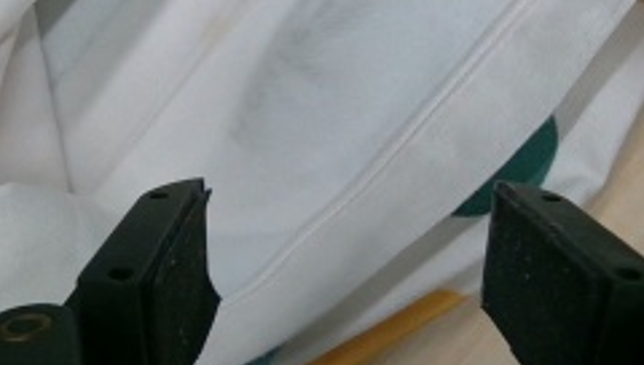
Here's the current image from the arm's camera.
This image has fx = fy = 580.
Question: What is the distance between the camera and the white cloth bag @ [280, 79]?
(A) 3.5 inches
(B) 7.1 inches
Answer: (B) 7.1 inches

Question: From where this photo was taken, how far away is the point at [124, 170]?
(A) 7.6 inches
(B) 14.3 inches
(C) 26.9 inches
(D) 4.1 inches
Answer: (A) 7.6 inches

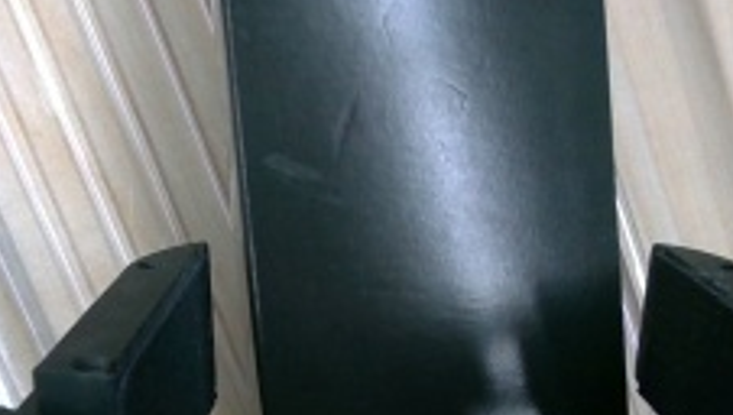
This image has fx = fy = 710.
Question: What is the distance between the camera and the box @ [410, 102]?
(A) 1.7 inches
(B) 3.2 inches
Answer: (B) 3.2 inches

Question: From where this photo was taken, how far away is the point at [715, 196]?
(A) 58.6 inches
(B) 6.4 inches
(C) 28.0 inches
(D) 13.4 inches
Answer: (B) 6.4 inches

